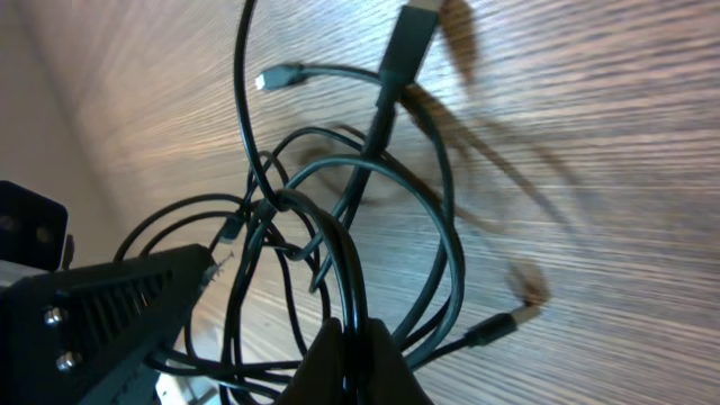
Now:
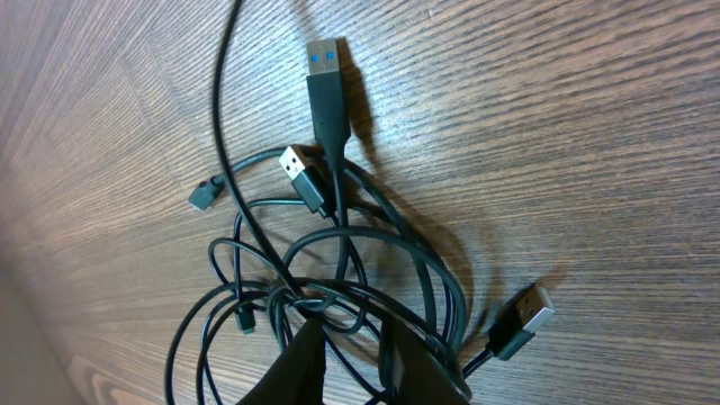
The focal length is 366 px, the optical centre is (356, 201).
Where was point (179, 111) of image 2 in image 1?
[276, 38]
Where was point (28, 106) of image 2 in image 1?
[125, 25]
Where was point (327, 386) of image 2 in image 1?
hidden
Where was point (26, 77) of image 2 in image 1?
out of view
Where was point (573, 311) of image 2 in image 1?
[712, 305]
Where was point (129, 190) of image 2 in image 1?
[215, 118]
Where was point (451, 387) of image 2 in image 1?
on the gripper
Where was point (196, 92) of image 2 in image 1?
[298, 18]
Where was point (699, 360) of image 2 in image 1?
out of view
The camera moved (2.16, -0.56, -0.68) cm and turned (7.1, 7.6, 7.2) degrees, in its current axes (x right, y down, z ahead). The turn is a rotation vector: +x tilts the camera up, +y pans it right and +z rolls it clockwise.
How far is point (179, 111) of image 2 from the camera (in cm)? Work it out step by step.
In image 1: (276, 38)
Lens distortion: small
Without the rotation = (276, 38) rotated by (-7.1, -7.6, -7.2) degrees = (211, 98)
Shift in x = 211 - 179 = 32 px
Pixels from centre = 211 - 356 = -145 px
Depth = (focal length * move right - pixels from centre * move ahead) / shift = (366 * 2.16 - (-145) * (-0.68)) / 32 = (790.56 - 98.6) / 32 = 691.96 / 32 = 21.6 cm
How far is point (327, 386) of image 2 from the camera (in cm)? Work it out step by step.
In image 1: hidden, so can't triangulate
Estimated depth ~ 22.4 cm
